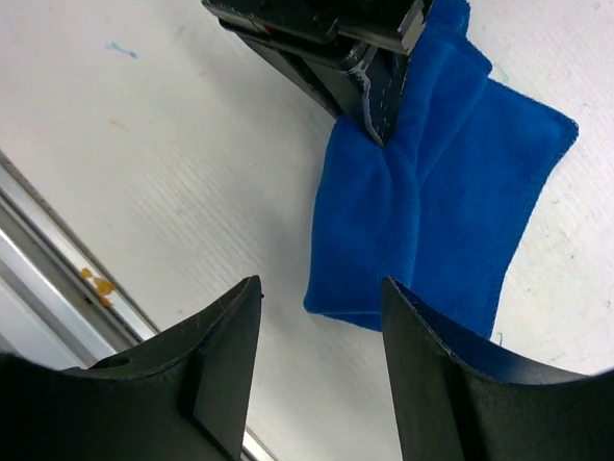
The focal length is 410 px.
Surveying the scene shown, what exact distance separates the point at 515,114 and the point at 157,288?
211 millimetres

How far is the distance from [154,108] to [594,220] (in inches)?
9.57

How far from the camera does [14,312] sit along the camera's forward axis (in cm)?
22.1

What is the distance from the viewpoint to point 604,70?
210 mm

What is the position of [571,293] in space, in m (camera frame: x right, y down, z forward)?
(0.147, 0.035, 0.218)

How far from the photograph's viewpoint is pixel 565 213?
215 millimetres

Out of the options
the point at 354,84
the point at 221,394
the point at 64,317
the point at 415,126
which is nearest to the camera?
the point at 221,394

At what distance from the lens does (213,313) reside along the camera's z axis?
0.350ft

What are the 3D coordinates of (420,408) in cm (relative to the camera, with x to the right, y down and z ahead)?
(2.5, 3.9, 8.8)

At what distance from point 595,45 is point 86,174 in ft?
0.91

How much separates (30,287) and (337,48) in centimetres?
20.4

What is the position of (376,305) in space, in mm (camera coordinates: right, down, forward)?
(32, 34, 186)

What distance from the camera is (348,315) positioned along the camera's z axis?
0.635 feet

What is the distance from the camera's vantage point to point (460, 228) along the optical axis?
0.21 meters

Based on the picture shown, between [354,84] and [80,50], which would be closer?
[354,84]

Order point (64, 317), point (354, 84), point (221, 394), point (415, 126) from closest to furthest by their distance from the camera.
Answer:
point (221, 394) → point (354, 84) → point (415, 126) → point (64, 317)

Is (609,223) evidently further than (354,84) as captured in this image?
Yes

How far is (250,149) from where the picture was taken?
0.22 m

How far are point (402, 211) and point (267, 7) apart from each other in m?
0.11

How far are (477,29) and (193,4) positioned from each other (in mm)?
147

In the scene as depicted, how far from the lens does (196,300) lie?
222 mm

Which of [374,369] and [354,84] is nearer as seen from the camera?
[354,84]

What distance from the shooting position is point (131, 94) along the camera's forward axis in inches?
8.49
